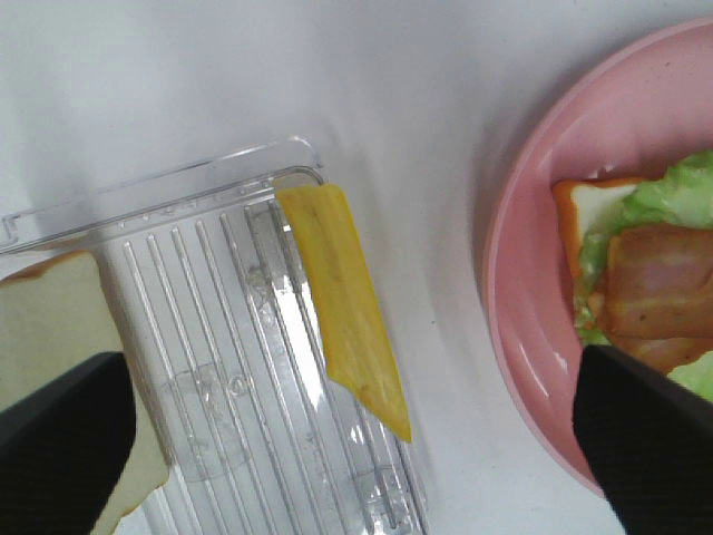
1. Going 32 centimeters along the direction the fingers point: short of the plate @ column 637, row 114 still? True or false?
False.
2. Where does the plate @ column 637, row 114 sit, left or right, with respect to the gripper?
Right.
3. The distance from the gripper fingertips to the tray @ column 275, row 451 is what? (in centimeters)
15.4 centimeters.
